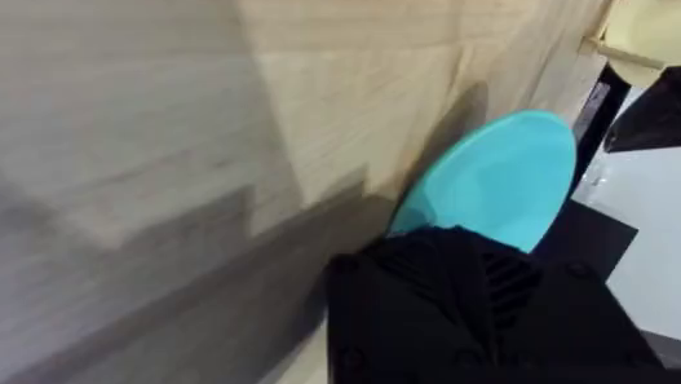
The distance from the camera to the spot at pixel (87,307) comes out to seven centimetres.
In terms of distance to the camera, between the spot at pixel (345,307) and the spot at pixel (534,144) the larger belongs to the spot at pixel (534,144).
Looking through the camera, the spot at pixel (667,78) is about thirty centimetres away.
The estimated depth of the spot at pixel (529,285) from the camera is fourteen centimetres.
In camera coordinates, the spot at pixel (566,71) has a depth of forty-seven centimetres.
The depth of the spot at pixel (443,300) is fourteen centimetres.
